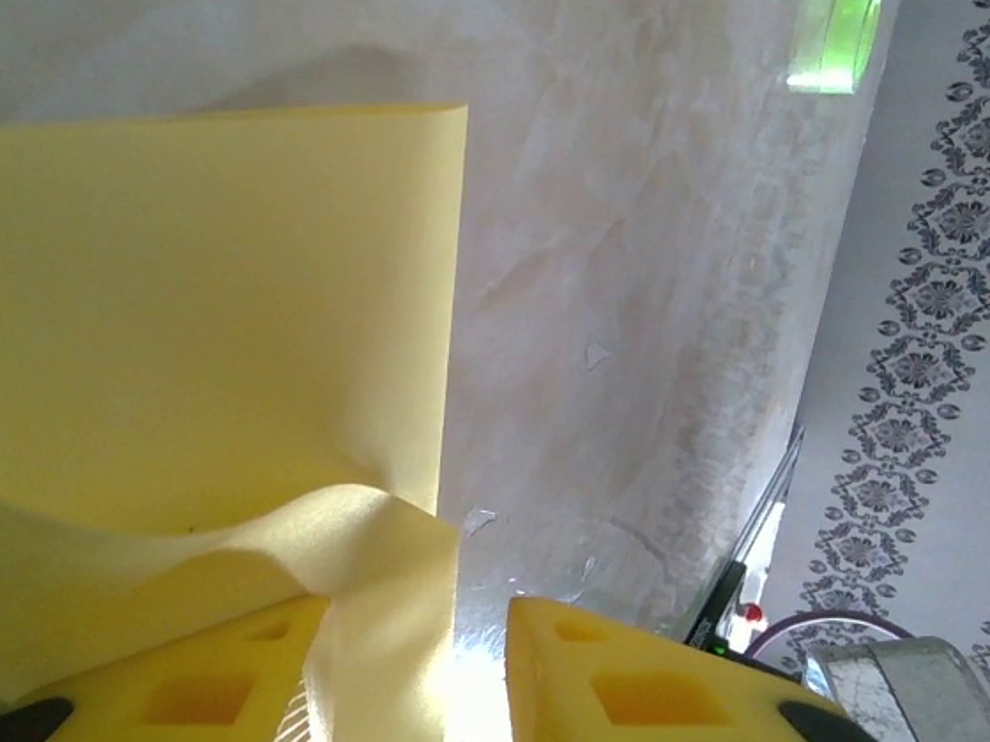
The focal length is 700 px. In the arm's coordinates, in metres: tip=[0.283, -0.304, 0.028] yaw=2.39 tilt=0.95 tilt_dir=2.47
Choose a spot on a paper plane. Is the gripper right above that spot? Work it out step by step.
Paper plane: pixel (161, 334)
Going straight down, the gripper lands at: (354, 596)
Gap right in the image ≈ -0.024 m
Gap up in the image ≈ 0.046 m
Image right, in the arm's axes = (cos(yaw), sin(yaw)) = (cos(2.39), sin(2.39)) = (-0.731, 0.683)
Image up, in the arm's axes = (-sin(yaw), cos(yaw)) = (-0.683, -0.731)
Move = gap right · image right + gap up · image up = -0.024 · (-0.731, 0.683) + 0.046 · (-0.683, -0.731) = (-0.014, -0.050) m
Goal = tip + move = (0.283, -0.304) + (-0.014, -0.050) = (0.269, -0.354) m
Length of the move = √((-0.014)² + (-0.050)²) = 0.052 m
Lined up (within 0.02 m)? 0.052 ≥ 0.02, so no
